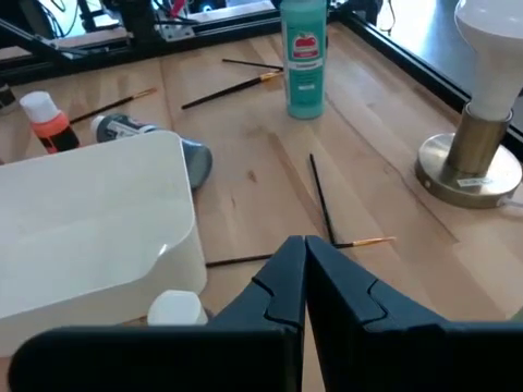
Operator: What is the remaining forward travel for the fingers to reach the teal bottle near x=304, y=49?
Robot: 12.9in.
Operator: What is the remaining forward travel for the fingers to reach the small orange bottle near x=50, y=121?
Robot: 10.2in.
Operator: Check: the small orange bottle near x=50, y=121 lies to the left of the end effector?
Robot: Yes.
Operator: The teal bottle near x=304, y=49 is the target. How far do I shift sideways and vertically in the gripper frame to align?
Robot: 0.7in right, 2.6in up.
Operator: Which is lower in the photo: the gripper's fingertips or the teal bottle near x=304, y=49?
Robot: The gripper's fingertips.
